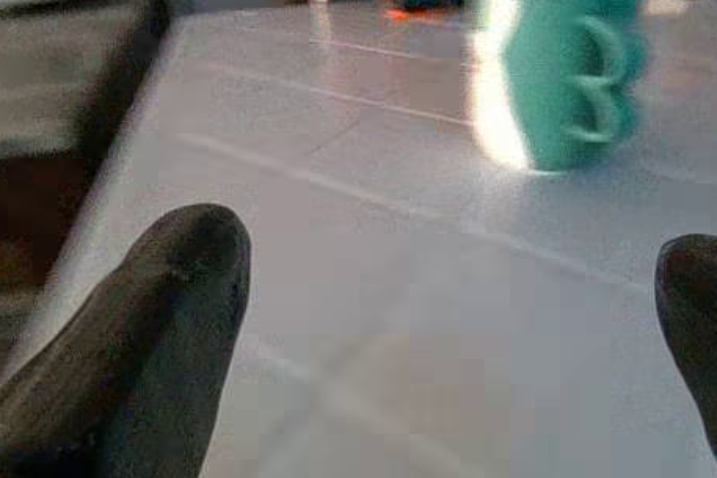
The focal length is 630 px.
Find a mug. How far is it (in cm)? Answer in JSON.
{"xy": [557, 43], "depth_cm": 27.0}
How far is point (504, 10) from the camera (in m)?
0.28
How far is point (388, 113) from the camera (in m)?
0.41
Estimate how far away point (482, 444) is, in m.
0.18
